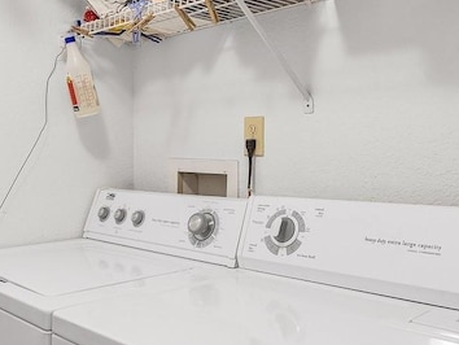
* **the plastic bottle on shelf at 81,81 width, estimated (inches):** 3
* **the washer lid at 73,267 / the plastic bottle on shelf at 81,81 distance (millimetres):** 632
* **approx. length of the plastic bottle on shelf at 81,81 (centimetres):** 25
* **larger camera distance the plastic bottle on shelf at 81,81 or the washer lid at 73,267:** plastic bottle on shelf
